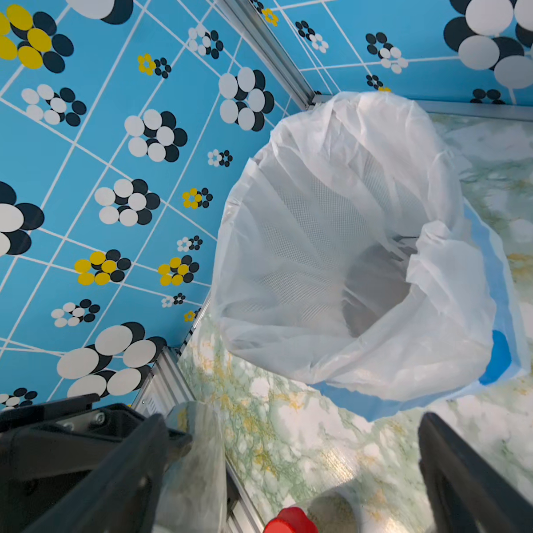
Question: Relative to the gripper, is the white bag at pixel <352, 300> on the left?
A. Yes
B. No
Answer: B

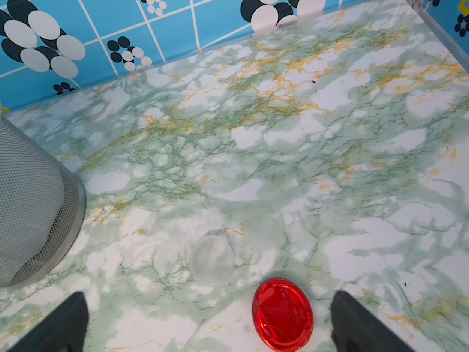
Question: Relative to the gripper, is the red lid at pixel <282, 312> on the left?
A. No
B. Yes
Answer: A

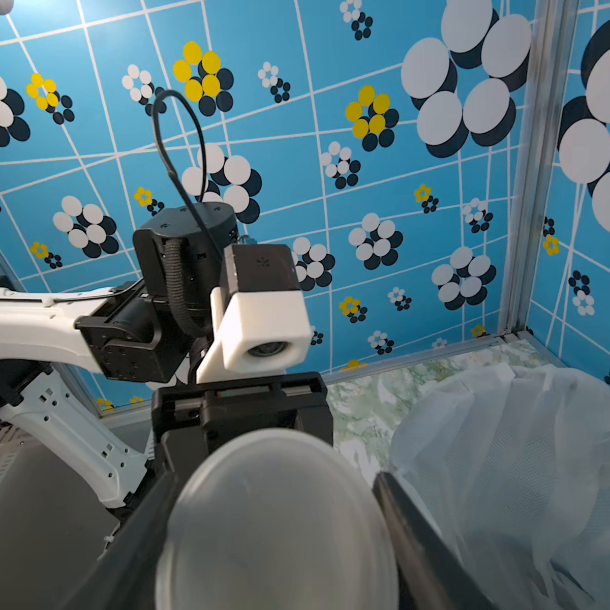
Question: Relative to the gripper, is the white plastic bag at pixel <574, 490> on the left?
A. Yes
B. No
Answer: B

